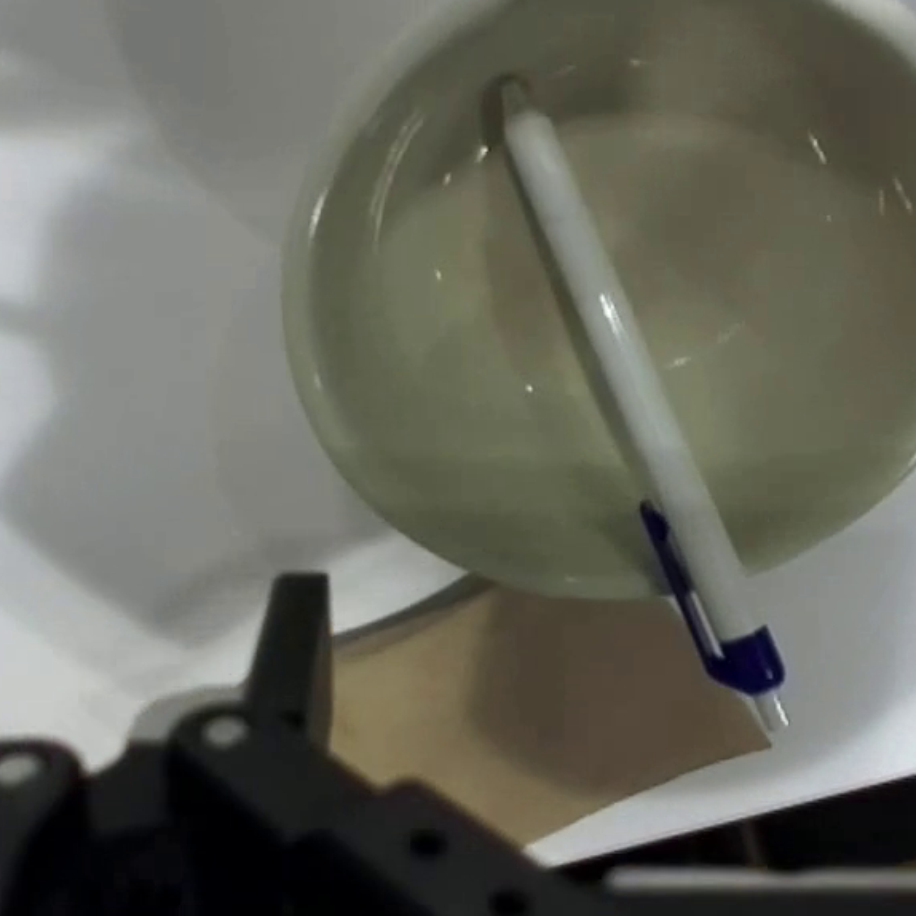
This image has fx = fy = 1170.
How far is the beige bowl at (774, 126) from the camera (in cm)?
23.5
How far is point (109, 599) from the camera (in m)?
0.344
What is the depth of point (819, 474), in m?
0.252
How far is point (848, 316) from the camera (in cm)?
25.1
